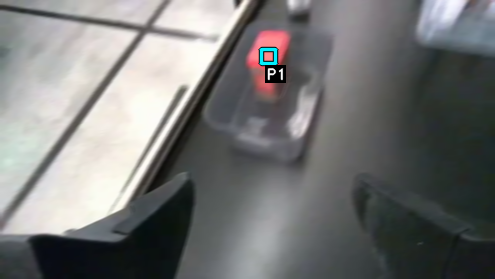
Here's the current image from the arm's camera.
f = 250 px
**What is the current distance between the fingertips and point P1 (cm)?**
28.4 cm.

